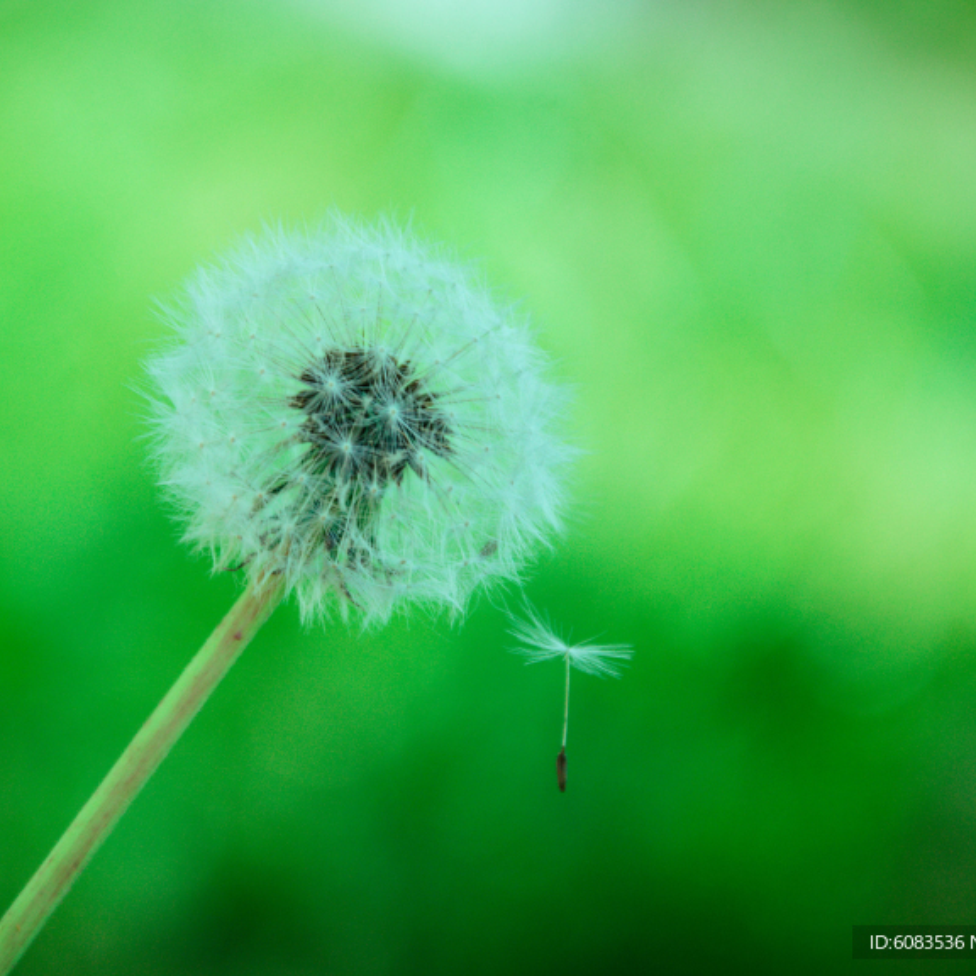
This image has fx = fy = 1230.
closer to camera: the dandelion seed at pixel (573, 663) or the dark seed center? The dark seed center.
